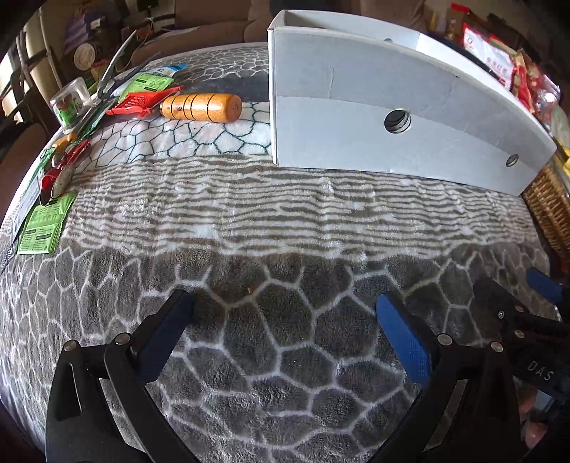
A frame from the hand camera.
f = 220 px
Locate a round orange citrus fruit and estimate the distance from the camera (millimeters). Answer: Not in this picture
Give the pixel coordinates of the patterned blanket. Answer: (x=267, y=221)
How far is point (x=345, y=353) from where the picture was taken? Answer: Approx. 96 mm
